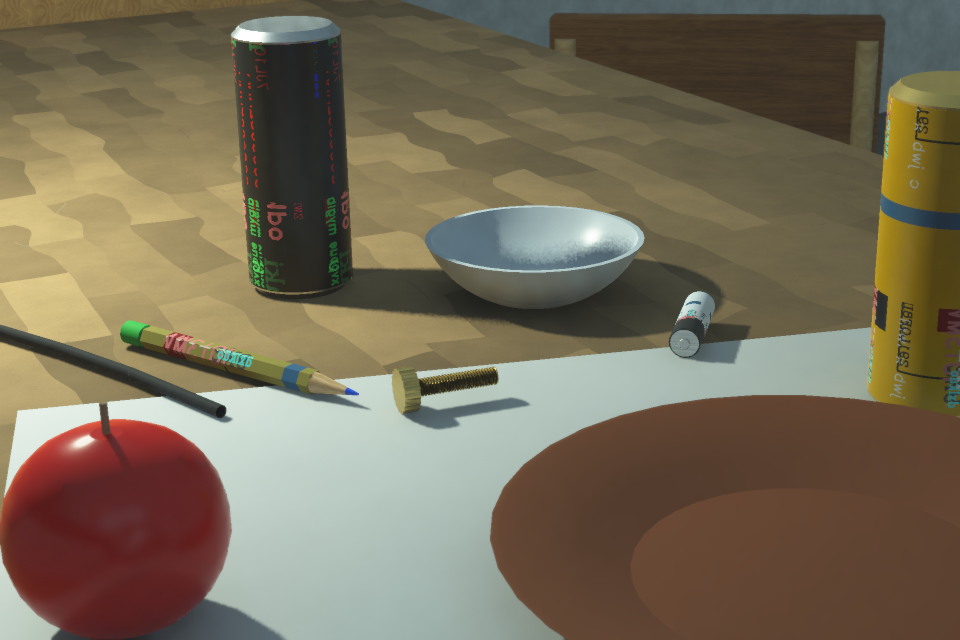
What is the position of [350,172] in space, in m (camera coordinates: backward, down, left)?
(-1.017, -0.095, 0.083)

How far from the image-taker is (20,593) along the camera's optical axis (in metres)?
0.481

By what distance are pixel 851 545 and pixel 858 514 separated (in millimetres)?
23

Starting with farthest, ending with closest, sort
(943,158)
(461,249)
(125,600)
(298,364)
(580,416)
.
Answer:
(461,249) → (298,364) → (580,416) → (943,158) → (125,600)

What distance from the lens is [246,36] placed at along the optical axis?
75.1 centimetres

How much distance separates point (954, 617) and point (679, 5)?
407.9cm

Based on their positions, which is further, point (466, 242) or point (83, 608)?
point (466, 242)

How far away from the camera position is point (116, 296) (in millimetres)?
802

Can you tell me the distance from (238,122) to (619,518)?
32.6cm

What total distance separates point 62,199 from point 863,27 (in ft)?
4.191

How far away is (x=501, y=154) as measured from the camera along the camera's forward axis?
105.2cm

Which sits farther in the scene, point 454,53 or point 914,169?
point 454,53

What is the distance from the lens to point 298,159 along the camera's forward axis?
0.764 m

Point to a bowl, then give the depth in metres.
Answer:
[534,250], 0.828 metres

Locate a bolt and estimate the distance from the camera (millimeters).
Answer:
[417,388], 647 millimeters

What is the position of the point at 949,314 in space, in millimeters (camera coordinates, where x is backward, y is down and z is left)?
(-616, -2, -183)

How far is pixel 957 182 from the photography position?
23.53 inches

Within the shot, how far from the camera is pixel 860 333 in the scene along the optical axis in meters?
0.731

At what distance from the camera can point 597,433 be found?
586 millimetres
